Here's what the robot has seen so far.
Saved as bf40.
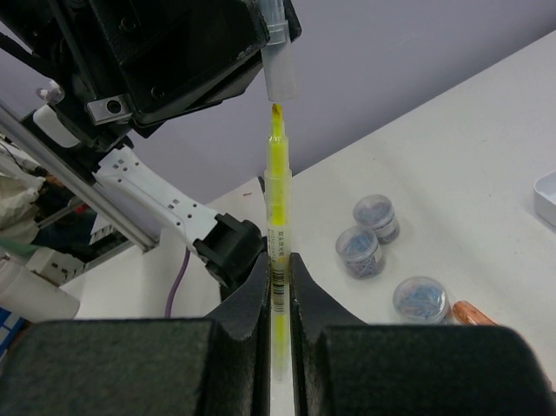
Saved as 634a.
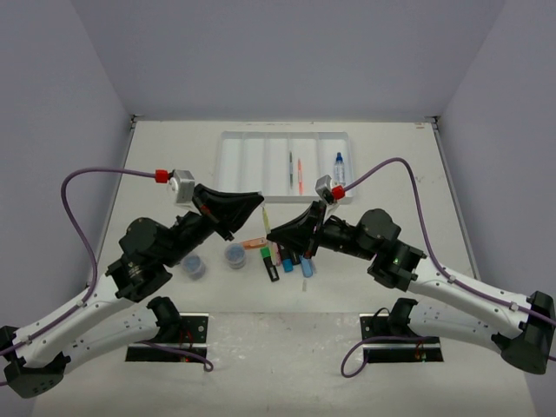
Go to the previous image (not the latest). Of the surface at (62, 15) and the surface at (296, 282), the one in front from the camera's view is the surface at (296, 282).
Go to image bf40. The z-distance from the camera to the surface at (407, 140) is 64 centimeters.
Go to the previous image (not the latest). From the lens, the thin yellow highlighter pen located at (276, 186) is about 13 centimeters away.
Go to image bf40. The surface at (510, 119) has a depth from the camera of 56 centimeters.
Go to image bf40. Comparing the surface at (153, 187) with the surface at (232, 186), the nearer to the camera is the surface at (153, 187).
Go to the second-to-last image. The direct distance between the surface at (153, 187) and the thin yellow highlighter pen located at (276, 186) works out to 40 centimeters.
